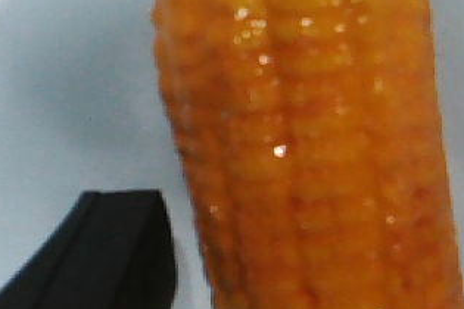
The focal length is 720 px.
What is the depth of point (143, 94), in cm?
14.2
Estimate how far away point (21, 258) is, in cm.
14.6
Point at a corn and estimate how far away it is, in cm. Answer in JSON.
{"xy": [290, 15], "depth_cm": 9.7}
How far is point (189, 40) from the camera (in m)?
0.101
